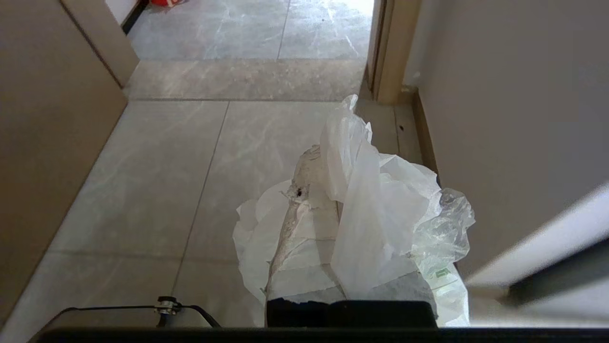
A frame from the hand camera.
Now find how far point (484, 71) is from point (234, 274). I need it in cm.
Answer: The actual distance between point (234, 274) and point (484, 71) is close to 73.1 centimeters.
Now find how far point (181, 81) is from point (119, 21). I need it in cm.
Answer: The actual distance between point (119, 21) and point (181, 81) is close to 53.8 centimeters.
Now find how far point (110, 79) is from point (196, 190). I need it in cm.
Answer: The actual distance between point (196, 190) and point (110, 79) is close to 54.7 centimeters.
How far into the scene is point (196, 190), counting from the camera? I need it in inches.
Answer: From where the picture was taken, point (196, 190) is about 37.2 inches away.
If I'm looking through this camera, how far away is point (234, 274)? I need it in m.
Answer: The distance from the camera to point (234, 274) is 0.797 meters.
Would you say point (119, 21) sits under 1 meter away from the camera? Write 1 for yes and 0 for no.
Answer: 0
